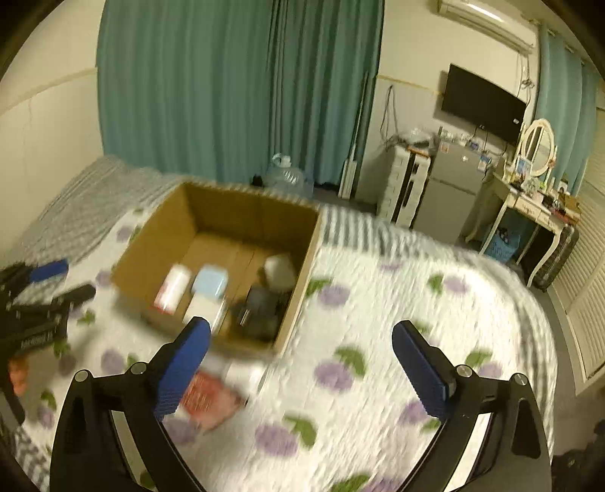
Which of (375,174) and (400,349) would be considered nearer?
(400,349)

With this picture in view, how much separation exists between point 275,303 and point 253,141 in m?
1.919

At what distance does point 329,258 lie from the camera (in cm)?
37.7

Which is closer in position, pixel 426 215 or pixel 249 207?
pixel 249 207

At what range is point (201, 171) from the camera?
4.615 ft

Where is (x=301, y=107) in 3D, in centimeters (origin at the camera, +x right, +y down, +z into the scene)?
(-0.1, -132.6, 181.0)

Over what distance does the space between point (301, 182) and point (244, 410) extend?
4.987ft

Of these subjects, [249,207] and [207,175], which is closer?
[249,207]

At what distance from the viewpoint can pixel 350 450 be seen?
18.0 centimetres

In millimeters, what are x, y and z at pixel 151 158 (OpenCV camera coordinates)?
(-837, -530, 1018)

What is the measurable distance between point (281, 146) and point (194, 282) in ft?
6.868

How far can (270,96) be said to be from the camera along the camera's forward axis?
1.780m

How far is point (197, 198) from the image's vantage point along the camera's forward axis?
1.079 feet

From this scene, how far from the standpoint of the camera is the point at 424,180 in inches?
54.60

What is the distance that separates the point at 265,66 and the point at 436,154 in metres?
1.574

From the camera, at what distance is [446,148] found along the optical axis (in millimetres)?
1215

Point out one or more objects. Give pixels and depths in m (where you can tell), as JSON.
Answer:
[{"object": "pale blue case", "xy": [209, 282], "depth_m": 0.313}, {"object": "grey cup", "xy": [280, 270], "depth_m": 0.331}, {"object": "dressing table", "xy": [530, 208]}, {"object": "fridge", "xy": [449, 196], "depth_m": 1.387}, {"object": "white block", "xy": [202, 309], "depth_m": 0.285}, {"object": "open cardboard box", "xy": [298, 265]}]

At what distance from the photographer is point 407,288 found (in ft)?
1.057
